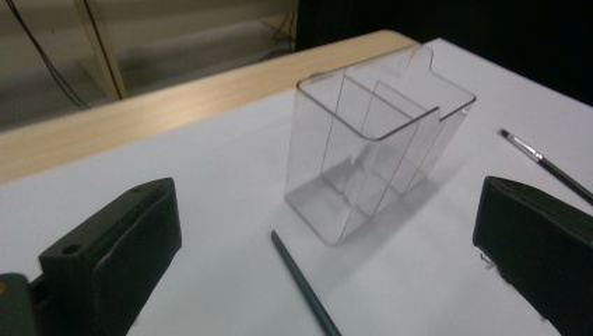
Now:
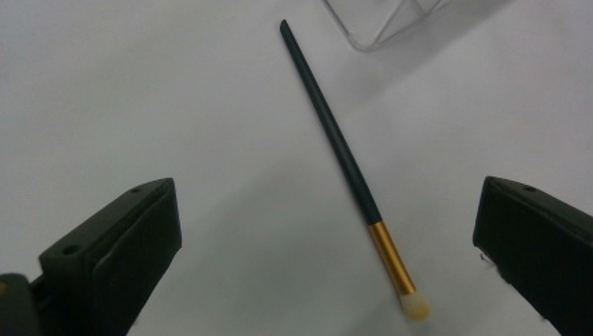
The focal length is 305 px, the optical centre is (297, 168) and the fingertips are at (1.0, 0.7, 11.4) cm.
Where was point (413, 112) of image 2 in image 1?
[379, 289]
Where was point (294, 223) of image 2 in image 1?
out of view
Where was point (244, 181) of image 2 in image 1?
out of view
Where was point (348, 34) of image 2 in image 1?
[320, 235]
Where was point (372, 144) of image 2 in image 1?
[353, 320]
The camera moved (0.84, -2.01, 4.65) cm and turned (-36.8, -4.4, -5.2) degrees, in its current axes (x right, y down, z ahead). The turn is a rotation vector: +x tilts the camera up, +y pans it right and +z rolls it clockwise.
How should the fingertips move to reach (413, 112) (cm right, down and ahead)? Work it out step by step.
Same point in image 1: (379, 289)
Lens distortion: small, but there's too little parallax to triangulate reliably
Depth by eye ≈ 15.7 cm
Right of the camera = (x − centre x) × depth / focal length = (413 − 297) × 15.7 / 305 = 6.0 cm
Down from the camera = (y − centre y) × depth / focal length = (112 − 168) × 15.7 / 305 = -2.9 cm
From the fingertips = (right, down, depth) − fingertips = (6.0, -2.9, 15.7) − (1.0, 0.7, 11.4) = (5.0, -3.6, 4.3) cm
Between the fingers? no
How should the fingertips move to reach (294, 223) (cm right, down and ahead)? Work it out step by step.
Same point in image 1: out of view, so can't triangulate
Depth by eye ≈ 14.5 cm
Right of the camera = (x − centre x) × depth / focal length = (294 − 297) × 14.5 / 305 = -0.1 cm
Down from the camera = (y − centre y) × depth / focal length = (223 − 168) × 14.5 / 305 = 2.6 cm
From the fingertips = (right, down, depth) − fingertips = (-0.1, 2.6, 14.5) − (1.0, 0.7, 11.4) = (-1.1, 1.9, 3.1) cm
Between the fingers? no
